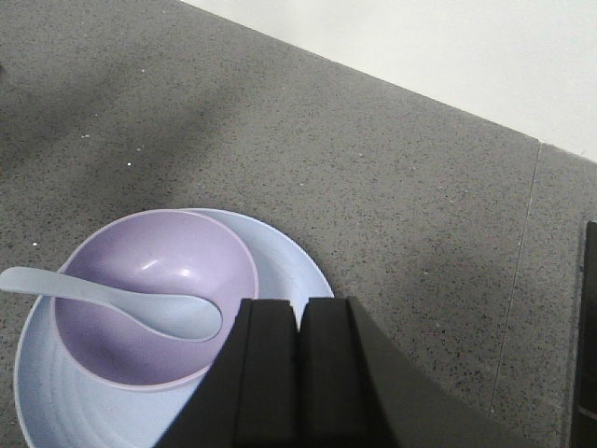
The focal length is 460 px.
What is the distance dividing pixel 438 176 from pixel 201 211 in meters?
0.263

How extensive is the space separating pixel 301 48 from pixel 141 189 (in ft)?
1.013

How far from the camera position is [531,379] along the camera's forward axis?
0.377 metres

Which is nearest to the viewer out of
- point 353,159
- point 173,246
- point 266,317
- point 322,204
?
point 266,317

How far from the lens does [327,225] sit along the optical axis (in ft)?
1.450

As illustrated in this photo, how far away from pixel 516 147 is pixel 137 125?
0.434m

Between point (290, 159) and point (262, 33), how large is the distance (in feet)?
0.775

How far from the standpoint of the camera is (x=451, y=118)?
22.50 inches

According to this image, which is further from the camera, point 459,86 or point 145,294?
point 459,86

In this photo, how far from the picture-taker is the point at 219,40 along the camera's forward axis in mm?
607

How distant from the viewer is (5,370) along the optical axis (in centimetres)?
32.6

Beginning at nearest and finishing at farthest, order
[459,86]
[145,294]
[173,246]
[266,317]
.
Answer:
[266,317], [145,294], [173,246], [459,86]

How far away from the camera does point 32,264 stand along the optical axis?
376 millimetres

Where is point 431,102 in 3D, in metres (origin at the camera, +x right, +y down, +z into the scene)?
(0.166, -0.135, 0.586)

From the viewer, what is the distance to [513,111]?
558 millimetres

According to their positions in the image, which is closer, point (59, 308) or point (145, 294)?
point (59, 308)

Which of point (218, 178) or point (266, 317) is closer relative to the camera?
point (266, 317)

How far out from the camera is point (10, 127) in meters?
0.463

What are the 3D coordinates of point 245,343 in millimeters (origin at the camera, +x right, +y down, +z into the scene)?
(-11, 28, 96)

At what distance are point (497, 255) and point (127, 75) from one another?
1.474 ft

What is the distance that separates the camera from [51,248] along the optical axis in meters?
0.387

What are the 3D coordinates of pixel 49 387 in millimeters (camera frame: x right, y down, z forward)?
(-167, 119, 309)

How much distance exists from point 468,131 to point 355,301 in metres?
0.503
